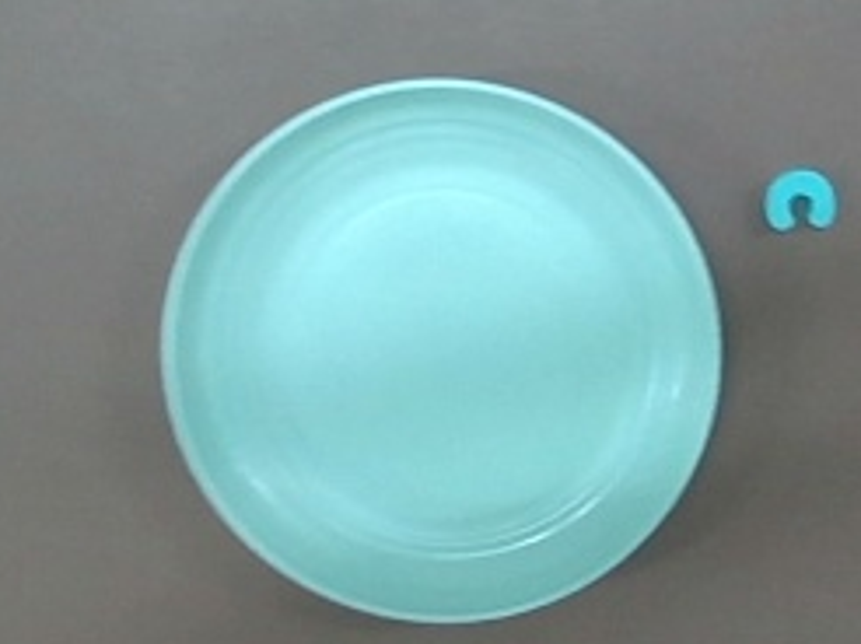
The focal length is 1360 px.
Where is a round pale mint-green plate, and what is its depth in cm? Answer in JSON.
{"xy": [442, 327], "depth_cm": 50.2}
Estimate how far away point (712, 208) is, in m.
0.498
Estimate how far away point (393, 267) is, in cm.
49.7
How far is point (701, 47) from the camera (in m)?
0.485
